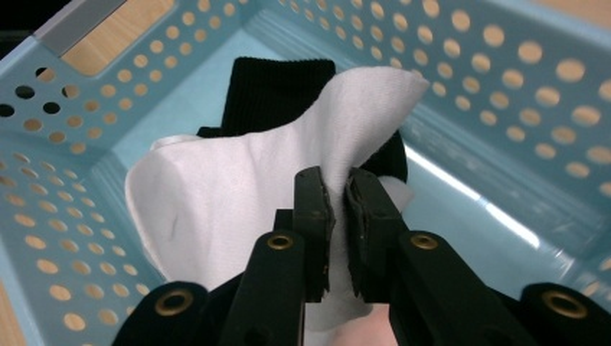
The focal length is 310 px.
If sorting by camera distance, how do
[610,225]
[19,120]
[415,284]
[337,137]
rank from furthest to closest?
1. [19,120]
2. [610,225]
3. [337,137]
4. [415,284]

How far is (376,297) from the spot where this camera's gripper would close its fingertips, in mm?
43

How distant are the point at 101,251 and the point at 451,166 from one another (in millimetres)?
201

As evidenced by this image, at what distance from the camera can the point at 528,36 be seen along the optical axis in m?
0.116

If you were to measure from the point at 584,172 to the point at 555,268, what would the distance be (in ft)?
0.158

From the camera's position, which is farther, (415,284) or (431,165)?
(431,165)

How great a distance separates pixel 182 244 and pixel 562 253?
18.9 cm

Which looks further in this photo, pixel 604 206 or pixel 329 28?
pixel 329 28

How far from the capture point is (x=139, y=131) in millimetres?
240

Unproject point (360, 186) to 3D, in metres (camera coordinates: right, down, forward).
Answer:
(0.016, 0.004, 0.092)

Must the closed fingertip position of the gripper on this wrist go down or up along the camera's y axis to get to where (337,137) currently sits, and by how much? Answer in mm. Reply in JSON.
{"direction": "up", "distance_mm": 18}

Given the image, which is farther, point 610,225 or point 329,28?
point 329,28

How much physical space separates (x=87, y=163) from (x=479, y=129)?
26.3cm

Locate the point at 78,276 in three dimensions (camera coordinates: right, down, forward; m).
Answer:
(-0.104, 0.047, 0.142)

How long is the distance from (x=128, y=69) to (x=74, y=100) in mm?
39

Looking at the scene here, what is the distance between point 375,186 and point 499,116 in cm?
10.4

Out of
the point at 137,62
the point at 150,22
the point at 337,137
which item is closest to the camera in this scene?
the point at 337,137

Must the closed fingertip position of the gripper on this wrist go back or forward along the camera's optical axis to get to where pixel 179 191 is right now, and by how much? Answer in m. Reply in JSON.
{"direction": "forward", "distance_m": 0.052}

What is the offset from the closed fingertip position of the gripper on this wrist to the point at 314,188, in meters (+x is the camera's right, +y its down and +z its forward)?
(-0.006, -0.002, -0.021)

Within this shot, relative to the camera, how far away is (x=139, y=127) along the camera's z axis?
0.240 meters

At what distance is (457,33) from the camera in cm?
13.8

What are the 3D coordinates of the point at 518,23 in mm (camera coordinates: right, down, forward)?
(80, -56, 116)

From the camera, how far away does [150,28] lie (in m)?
0.209

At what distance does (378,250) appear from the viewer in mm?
76

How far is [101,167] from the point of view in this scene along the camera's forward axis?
9.24 inches

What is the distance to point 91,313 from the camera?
0.131 meters

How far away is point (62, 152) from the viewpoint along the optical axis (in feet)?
0.698
